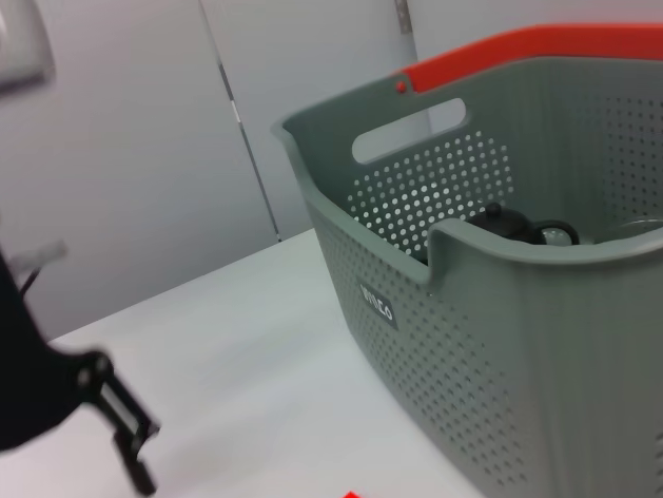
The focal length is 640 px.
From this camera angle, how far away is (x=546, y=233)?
1.750ft

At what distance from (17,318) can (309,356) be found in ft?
0.884

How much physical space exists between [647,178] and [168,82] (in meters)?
0.541

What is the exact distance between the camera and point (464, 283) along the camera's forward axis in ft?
0.885

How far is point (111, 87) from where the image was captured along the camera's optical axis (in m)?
0.761

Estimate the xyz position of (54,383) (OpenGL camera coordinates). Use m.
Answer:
(-0.148, -0.072, -0.345)

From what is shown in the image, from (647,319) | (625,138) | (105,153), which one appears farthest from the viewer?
(105,153)

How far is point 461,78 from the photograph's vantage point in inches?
22.24

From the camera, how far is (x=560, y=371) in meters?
0.247

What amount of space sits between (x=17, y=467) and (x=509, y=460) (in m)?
0.410

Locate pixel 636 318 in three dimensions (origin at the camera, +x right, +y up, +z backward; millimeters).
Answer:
(108, -24, -226)

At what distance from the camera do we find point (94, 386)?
14.16 inches

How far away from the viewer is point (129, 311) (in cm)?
72.7

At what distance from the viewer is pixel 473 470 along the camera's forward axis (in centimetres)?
36.2

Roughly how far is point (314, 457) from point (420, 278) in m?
0.199

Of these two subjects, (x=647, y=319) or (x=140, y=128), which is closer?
(x=647, y=319)

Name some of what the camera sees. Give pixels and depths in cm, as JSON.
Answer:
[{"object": "bin", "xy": [503, 345], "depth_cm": 26.5}, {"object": "black teapot", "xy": [503, 219], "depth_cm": 54.1}]

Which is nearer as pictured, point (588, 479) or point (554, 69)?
point (588, 479)
